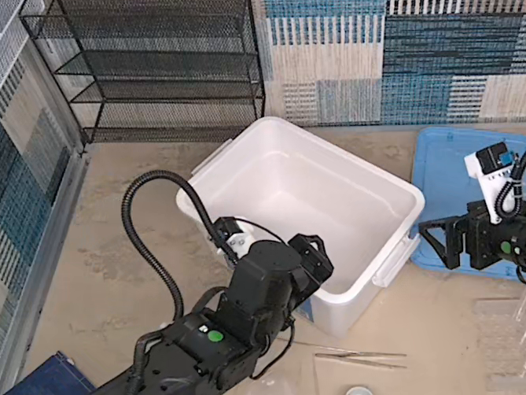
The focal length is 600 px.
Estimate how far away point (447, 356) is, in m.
0.923
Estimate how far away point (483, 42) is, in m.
1.143
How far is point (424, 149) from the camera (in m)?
1.201
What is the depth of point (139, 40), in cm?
110.8
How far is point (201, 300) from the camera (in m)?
0.639
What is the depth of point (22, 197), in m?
1.064
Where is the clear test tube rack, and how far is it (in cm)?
(513, 356), 90.9 cm
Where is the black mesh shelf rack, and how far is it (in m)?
(116, 38), 1.106 m
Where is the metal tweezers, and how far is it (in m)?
(365, 357), 0.918 m
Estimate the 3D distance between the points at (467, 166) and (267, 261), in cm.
28.6
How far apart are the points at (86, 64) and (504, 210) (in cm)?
81.5
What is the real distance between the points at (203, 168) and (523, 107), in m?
0.694
